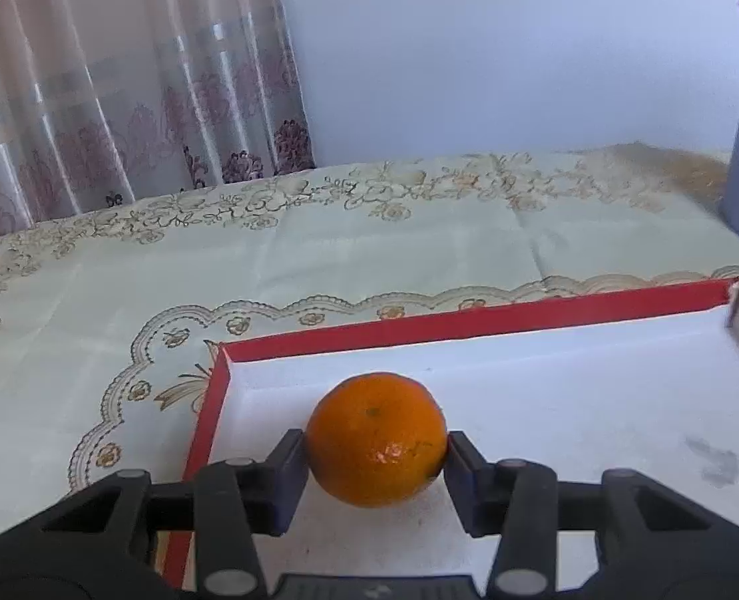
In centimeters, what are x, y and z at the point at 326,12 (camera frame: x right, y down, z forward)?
(-10.1, -66.5, 101.2)

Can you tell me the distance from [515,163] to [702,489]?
393mm

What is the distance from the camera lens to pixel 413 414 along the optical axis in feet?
0.441

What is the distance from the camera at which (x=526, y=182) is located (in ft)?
1.490

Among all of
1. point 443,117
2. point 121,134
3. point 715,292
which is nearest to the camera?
point 715,292

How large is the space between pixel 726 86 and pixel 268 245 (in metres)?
1.031

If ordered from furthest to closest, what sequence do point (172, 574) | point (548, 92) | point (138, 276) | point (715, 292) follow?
point (548, 92) → point (138, 276) → point (715, 292) → point (172, 574)

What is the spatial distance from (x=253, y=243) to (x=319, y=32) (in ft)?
2.812

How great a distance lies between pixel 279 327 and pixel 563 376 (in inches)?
7.13

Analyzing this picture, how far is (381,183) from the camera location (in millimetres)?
482

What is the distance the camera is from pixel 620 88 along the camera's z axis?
888 millimetres

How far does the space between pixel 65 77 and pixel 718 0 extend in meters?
1.246

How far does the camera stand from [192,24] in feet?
2.987

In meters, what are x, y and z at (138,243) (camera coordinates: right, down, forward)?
(-0.231, -0.058, 0.458)

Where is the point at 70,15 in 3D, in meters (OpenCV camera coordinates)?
(-0.511, -0.492, 0.633)

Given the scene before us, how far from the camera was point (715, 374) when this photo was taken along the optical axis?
0.232 meters

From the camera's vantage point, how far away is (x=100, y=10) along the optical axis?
0.679 meters

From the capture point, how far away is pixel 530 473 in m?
0.095

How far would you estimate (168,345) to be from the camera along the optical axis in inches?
12.80

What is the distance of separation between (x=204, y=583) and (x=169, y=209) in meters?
0.519

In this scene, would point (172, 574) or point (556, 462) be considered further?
point (556, 462)

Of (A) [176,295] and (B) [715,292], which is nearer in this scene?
(B) [715,292]

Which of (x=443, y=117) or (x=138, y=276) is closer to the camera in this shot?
(x=138, y=276)
